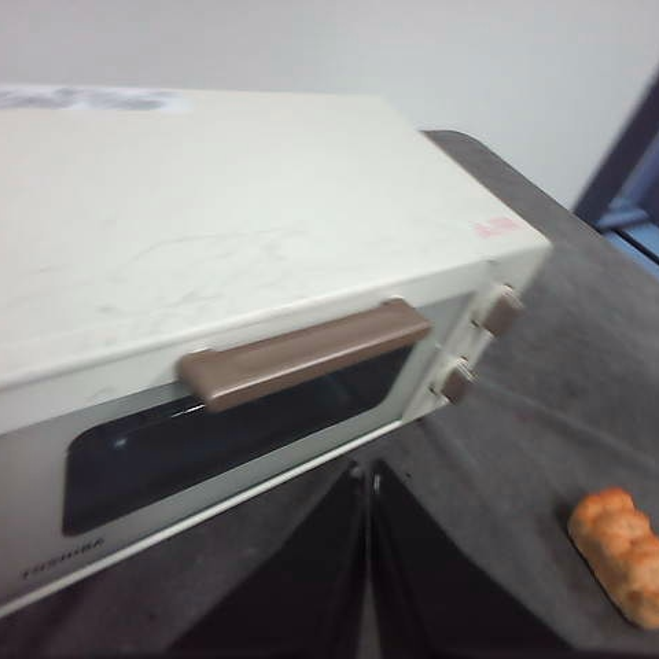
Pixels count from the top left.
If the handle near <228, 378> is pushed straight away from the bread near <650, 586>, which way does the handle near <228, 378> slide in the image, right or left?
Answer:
left
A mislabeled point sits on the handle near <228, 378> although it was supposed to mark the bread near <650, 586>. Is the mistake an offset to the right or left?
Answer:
left
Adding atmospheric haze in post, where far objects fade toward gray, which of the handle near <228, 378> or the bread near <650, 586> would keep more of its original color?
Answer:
the handle
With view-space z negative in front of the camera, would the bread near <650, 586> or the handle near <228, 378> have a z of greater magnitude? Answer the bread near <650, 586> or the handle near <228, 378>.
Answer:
the bread
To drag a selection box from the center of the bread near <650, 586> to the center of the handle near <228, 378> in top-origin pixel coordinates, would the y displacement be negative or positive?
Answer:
negative
